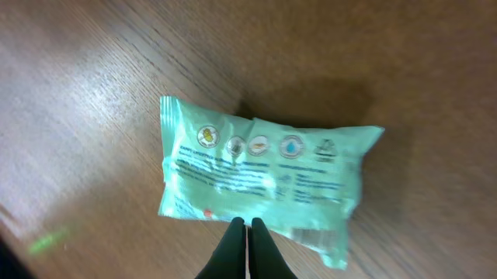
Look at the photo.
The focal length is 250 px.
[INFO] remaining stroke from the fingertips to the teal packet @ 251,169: 0.045 m.
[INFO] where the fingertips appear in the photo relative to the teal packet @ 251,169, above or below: Below.
